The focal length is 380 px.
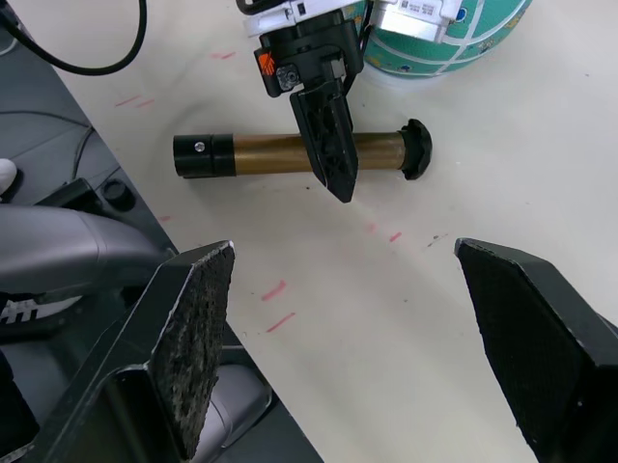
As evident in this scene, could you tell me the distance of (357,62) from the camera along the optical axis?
217 mm

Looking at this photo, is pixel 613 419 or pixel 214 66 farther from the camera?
pixel 214 66

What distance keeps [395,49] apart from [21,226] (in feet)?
1.278

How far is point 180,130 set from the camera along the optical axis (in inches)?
12.18

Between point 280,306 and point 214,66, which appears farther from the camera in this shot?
point 214,66

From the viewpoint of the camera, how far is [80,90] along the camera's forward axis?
0.318 m

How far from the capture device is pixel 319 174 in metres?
0.239

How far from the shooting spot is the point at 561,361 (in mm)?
63

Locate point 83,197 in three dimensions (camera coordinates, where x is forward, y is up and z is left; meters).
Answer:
(0.957, 0.079, 0.568)

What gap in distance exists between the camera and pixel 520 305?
73mm

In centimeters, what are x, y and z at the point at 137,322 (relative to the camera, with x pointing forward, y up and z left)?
(6.2, -1.6, 2.8)

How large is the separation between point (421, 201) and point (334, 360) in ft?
0.457

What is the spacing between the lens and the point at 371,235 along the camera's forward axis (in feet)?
0.929

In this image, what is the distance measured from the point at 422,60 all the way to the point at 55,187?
3.444 ft

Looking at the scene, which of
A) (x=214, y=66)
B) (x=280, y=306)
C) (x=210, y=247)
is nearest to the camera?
(x=210, y=247)

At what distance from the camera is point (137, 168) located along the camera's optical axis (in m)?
0.294
